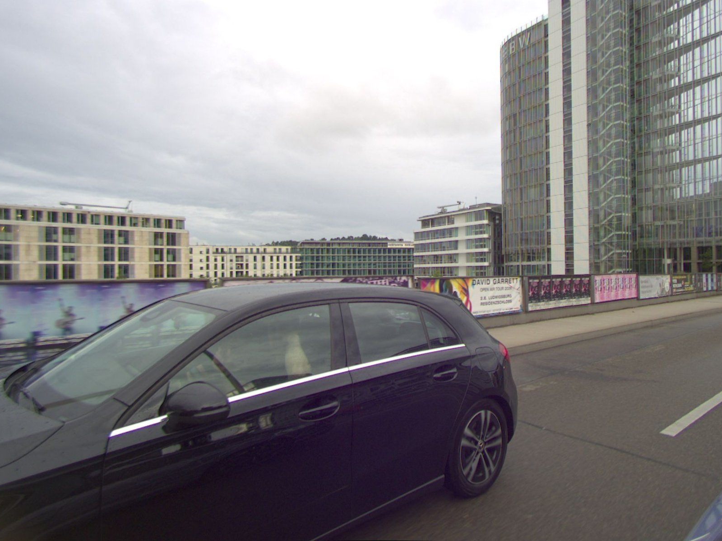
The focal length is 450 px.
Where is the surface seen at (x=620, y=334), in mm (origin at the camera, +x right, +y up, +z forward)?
(6295, -1416, 9769)

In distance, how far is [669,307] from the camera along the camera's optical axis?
14.7 m

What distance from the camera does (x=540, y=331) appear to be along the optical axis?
30.7 ft

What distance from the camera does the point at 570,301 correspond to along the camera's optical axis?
1240 cm

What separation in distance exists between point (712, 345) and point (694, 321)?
4.49 m

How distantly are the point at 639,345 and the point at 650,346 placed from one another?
286 mm

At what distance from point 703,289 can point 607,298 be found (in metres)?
11.4

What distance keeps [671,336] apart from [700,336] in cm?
57

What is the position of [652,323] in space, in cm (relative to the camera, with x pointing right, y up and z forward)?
(845, -140, 1167)

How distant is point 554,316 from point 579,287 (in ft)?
5.41

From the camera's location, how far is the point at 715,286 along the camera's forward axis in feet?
72.3

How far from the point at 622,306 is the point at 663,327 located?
4.23m

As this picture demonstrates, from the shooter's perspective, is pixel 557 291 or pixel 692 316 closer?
pixel 557 291

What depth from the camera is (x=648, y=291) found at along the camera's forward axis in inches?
636

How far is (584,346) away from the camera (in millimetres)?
8376

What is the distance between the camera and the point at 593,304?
44.5 ft

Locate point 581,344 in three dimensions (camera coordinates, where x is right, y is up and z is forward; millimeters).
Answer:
(4639, -1403, 8441)

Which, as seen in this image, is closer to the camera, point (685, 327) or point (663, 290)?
point (685, 327)

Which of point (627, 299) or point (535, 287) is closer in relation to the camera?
point (535, 287)

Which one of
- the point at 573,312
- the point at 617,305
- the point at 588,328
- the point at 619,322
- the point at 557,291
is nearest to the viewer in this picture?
the point at 588,328

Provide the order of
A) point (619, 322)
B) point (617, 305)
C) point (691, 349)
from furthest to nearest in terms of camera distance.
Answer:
point (617, 305) → point (619, 322) → point (691, 349)

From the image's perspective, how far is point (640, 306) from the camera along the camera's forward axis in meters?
15.2

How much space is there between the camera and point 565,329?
966 cm
